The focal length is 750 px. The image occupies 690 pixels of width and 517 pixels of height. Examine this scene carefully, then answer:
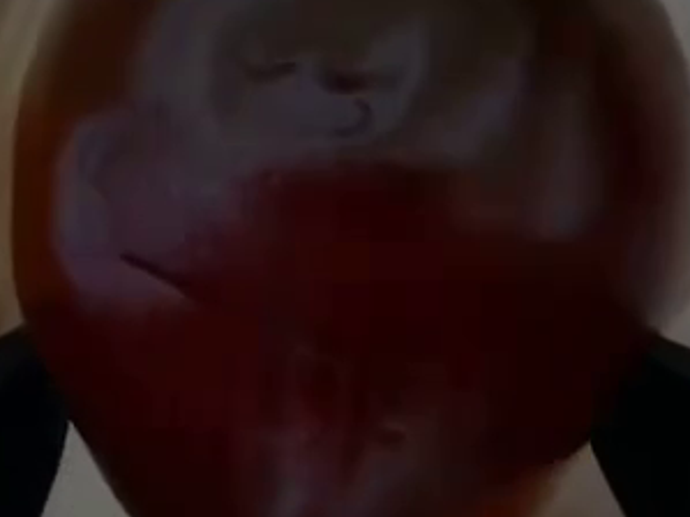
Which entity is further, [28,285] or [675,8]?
[675,8]

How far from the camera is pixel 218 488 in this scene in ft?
0.236

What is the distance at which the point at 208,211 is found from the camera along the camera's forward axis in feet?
0.216

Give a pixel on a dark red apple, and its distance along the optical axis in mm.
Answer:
(351, 238), 67 mm

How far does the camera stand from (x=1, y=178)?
0.132 metres

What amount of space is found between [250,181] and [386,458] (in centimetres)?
2.9

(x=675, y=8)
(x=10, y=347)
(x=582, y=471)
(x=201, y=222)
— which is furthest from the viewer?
(x=582, y=471)

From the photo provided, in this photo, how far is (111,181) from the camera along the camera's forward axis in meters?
0.068

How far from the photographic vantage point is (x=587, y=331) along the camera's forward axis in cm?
7.9

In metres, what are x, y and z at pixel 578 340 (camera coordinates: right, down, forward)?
(0.023, 0.008, 0.079)

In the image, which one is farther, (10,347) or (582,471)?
(582,471)

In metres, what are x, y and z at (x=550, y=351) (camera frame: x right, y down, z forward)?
(0.020, 0.009, 0.077)

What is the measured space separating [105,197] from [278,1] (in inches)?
0.95

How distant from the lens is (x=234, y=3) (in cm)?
6.6

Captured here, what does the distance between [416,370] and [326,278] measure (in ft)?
0.041

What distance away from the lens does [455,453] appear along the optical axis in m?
0.076

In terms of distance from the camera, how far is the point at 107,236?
0.069m
